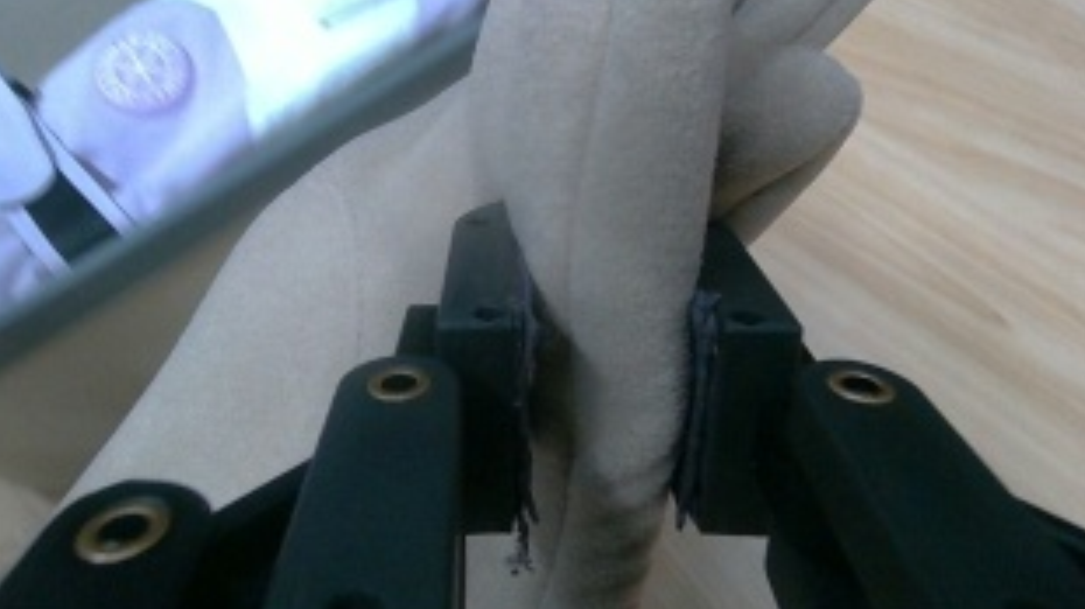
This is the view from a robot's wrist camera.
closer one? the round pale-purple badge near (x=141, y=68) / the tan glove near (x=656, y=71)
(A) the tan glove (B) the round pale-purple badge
A
